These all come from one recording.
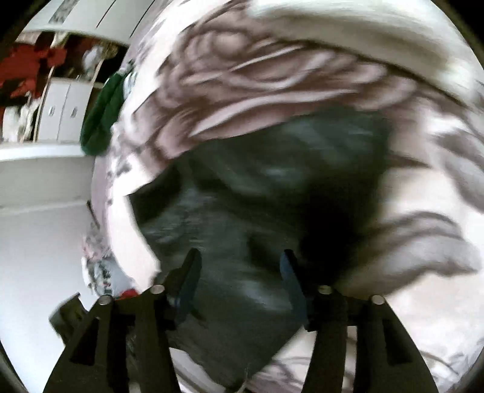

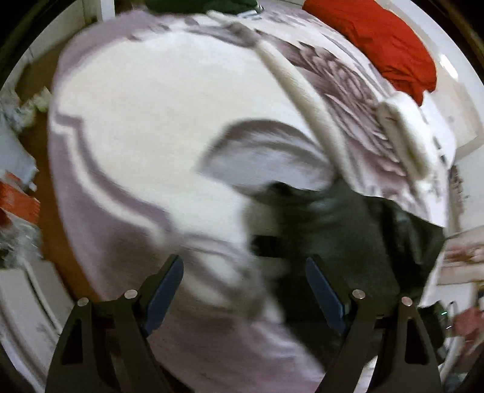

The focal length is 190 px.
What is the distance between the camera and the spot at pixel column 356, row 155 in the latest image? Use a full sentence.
The spot at pixel column 356, row 155 in the latest image has a depth from the camera of 27.9 cm.
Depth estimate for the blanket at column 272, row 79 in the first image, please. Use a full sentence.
The z-distance from the camera to the blanket at column 272, row 79 in the first image is 16.6 cm.
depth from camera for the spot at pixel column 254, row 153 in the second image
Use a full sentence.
The range from the camera to the spot at pixel column 254, row 153 in the second image is 19.8 cm.
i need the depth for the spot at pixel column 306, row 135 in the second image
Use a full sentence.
The spot at pixel column 306, row 135 in the second image has a depth from the camera of 23.2 cm.
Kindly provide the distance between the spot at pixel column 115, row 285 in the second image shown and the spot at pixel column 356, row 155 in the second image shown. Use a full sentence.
The straight-line distance between the spot at pixel column 115, row 285 in the second image shown and the spot at pixel column 356, row 155 in the second image shown is 38.4 cm.
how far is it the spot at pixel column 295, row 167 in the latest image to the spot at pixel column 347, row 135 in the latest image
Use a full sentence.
The vector from the spot at pixel column 295, row 167 in the latest image to the spot at pixel column 347, row 135 in the latest image has a length of 15.6 cm.
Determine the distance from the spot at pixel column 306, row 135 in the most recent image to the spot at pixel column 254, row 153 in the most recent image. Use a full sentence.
Going straight from the spot at pixel column 306, row 135 in the most recent image to the spot at pixel column 254, row 153 in the most recent image covers 9.0 cm.
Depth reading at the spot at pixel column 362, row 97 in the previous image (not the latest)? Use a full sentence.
The distance from the camera to the spot at pixel column 362, row 97 in the previous image (not the latest) is 12.3 cm.
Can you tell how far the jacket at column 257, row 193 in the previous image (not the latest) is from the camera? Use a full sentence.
Relative to the camera, the jacket at column 257, row 193 in the previous image (not the latest) sits at a depth of 18.5 cm.
